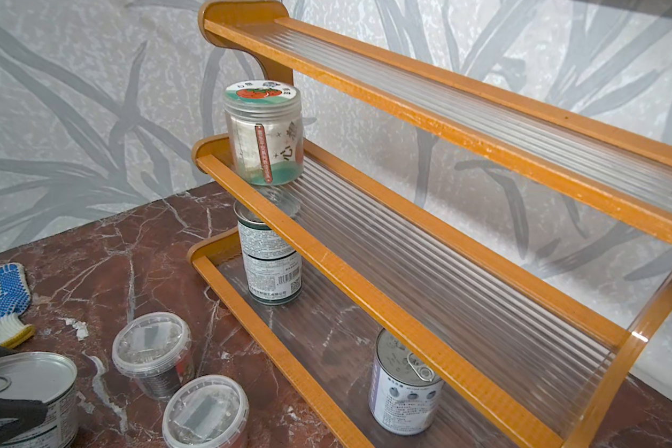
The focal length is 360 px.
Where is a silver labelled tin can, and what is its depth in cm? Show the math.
Location: (404, 381)
Endpoints: (371, 379), (442, 388)
Size in pixels = √((442 - 371)² + (388 - 379)²) = 72 px
True size ≈ 6.7 cm
Distance = focal length × true size / size in pixels = 360 × 6.7 / 72 = 33.5 cm
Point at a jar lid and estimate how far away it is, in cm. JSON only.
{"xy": [208, 408], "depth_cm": 32.8}
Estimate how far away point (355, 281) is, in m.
0.32
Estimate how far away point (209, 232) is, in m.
0.60
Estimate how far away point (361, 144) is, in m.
0.71
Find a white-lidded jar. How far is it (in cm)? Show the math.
Location: (262, 102)
Endpoints: (228, 134), (302, 129)
Size in pixels = √((302 - 228)² + (134 - 129)²) = 74 px
True size ≈ 7.9 cm
Distance = focal length × true size / size in pixels = 360 × 7.9 / 74 = 38.4 cm
